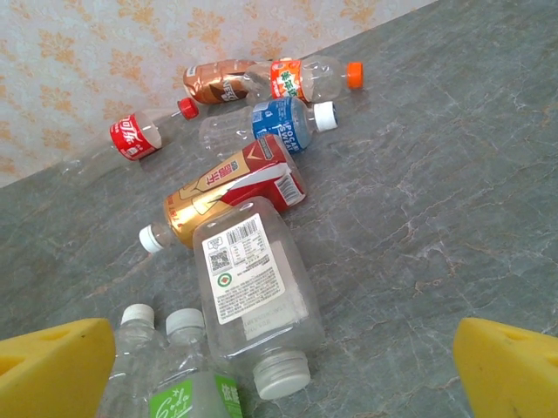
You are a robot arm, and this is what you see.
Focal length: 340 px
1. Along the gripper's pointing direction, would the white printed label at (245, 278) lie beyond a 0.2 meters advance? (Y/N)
N
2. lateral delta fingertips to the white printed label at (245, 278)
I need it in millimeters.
Left 31 millimeters
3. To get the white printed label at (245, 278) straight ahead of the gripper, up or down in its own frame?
Down
